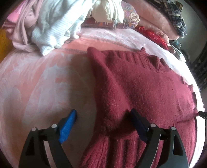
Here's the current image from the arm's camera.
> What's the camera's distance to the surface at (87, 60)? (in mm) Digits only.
183
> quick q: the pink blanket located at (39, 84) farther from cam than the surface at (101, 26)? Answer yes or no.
No.
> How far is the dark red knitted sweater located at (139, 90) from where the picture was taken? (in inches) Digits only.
5.4
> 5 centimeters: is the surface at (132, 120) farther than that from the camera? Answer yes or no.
Yes.
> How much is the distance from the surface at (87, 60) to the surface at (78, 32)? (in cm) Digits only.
22.0
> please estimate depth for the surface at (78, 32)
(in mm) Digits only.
280
